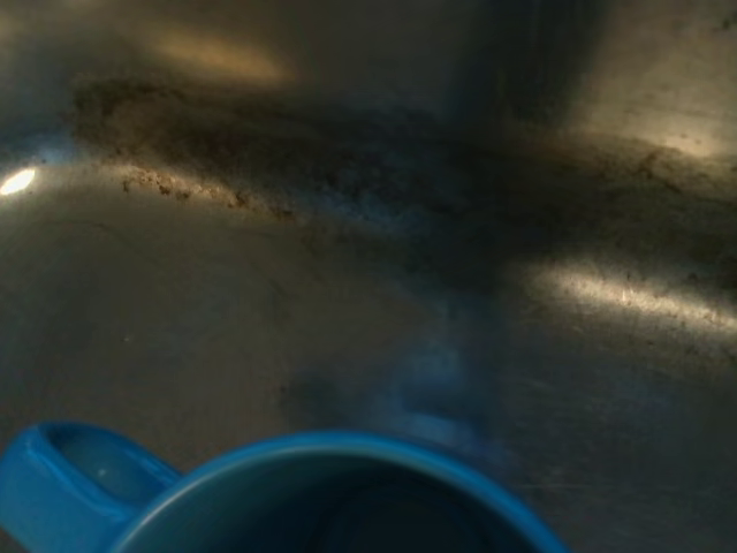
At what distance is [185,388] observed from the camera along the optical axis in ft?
0.666

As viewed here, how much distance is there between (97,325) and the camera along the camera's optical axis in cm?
21.0

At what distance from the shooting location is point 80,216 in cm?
21.5

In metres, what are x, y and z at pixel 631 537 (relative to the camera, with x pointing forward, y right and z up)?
(0.179, 0.065, -0.066)

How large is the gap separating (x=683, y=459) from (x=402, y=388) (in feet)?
0.246

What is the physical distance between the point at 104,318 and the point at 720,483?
17.8 cm

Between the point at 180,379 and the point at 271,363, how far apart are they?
0.028m

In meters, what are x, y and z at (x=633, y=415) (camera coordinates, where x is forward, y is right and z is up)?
(0.183, 0.067, -0.035)

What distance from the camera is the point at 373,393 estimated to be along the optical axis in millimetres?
195

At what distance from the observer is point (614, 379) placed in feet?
0.606

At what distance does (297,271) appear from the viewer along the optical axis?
20.3 centimetres

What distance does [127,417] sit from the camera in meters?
0.204

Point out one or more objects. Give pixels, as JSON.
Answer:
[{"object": "blue mug", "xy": [301, 495]}]

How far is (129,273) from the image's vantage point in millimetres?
211
